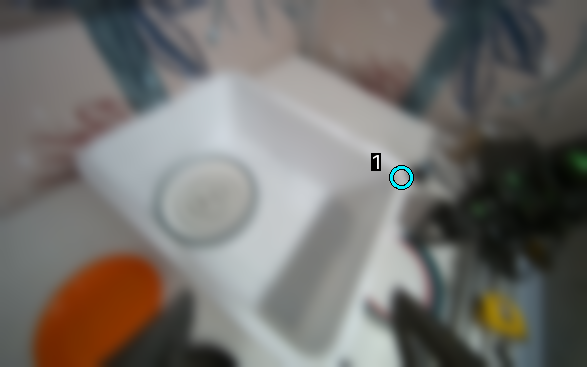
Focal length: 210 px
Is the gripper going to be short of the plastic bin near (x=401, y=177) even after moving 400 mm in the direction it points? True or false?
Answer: false
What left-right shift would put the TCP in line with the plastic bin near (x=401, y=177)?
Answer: 183 mm right
